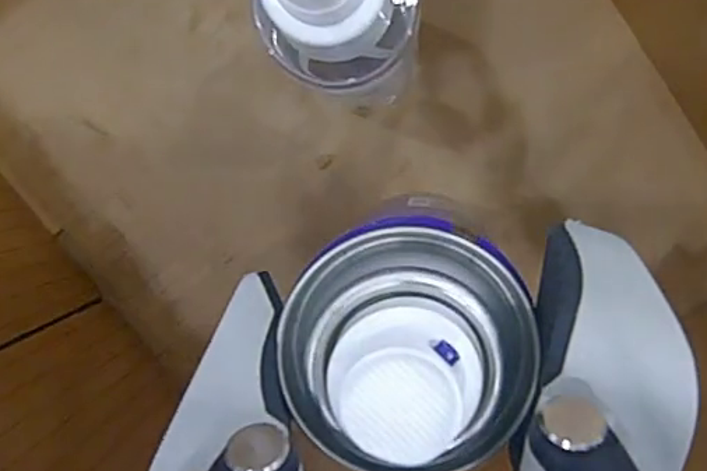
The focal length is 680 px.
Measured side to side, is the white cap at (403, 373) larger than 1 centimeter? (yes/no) yes
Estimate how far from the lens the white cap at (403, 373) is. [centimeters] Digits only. 9.6
